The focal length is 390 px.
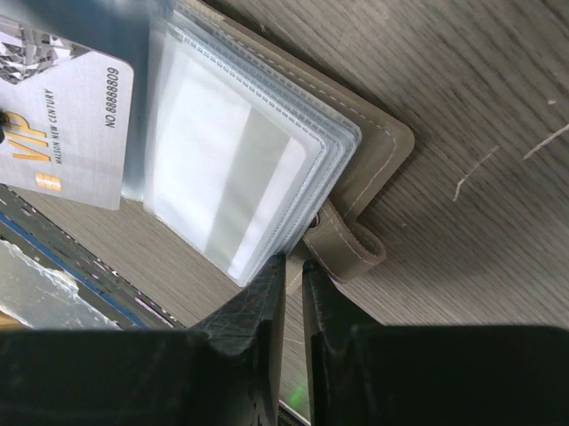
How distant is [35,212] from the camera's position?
277 millimetres

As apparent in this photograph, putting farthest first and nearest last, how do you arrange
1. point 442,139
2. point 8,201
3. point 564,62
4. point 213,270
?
1. point 8,201
2. point 213,270
3. point 442,139
4. point 564,62

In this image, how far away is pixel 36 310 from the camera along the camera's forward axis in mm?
514

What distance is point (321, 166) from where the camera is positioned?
0.10 metres

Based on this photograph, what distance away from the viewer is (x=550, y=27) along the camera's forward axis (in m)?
0.07

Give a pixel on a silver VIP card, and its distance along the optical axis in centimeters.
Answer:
(44, 106), 11.8 centimeters

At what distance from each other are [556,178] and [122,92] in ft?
0.38

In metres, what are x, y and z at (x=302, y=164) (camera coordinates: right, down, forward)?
(0.005, -0.013, 0.101)

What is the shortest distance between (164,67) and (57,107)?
0.04 m

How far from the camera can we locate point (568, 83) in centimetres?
7.4

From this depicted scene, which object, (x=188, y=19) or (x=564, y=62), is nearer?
(x=564, y=62)

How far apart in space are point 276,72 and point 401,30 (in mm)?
31

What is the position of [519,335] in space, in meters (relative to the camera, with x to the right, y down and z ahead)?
(0.021, 0.011, 0.033)

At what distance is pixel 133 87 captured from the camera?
0.12m

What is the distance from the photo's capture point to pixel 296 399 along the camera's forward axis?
0.923 ft

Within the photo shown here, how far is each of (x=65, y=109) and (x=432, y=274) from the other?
12.8 centimetres

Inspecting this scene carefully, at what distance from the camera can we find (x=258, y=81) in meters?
0.10

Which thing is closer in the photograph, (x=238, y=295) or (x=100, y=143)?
(x=238, y=295)
